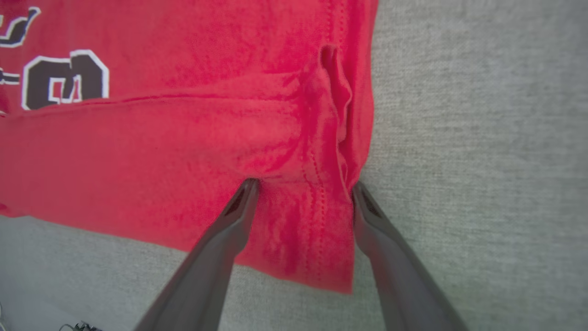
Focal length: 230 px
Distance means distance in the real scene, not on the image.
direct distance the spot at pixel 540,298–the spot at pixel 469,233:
35 millimeters
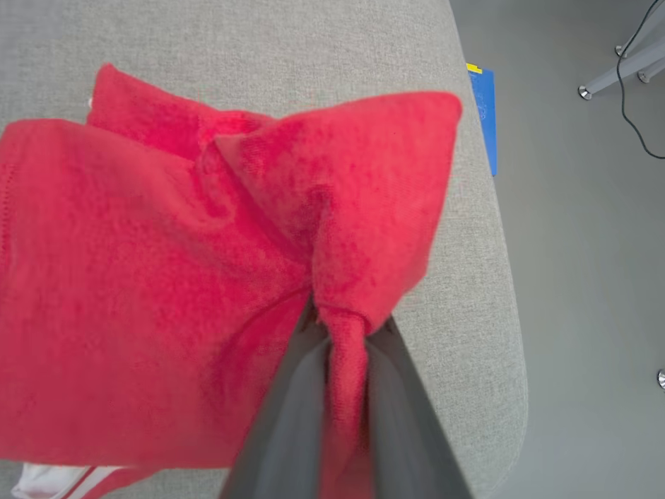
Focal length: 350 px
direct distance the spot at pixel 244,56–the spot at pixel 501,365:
254 millimeters
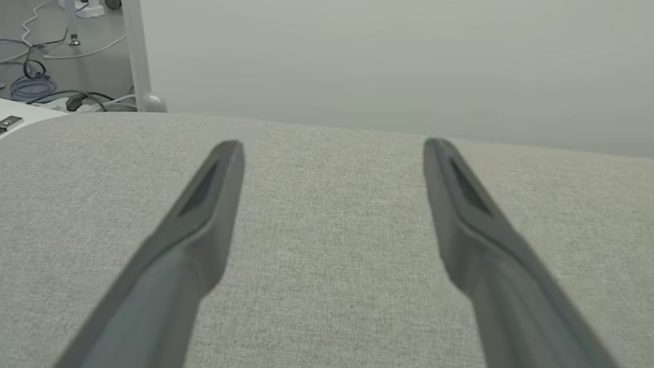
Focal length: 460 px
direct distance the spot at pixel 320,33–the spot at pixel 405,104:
171 millimeters
